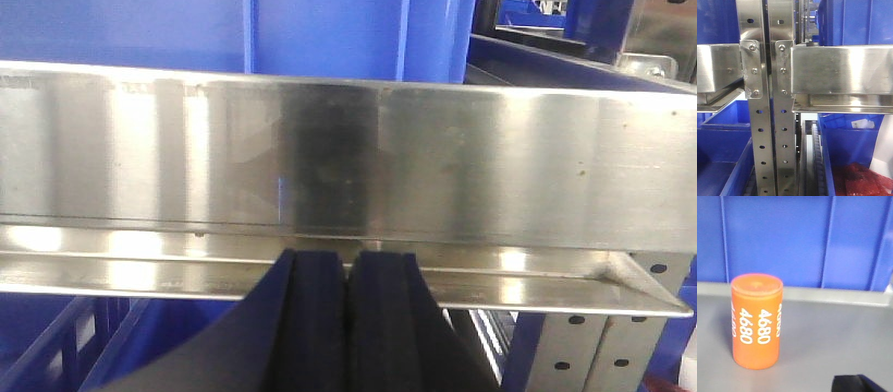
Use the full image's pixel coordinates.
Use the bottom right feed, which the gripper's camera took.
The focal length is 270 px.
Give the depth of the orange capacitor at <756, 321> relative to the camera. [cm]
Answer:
23.4 centimetres
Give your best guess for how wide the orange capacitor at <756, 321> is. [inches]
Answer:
1.8 inches
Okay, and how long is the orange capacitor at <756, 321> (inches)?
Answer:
3.6 inches
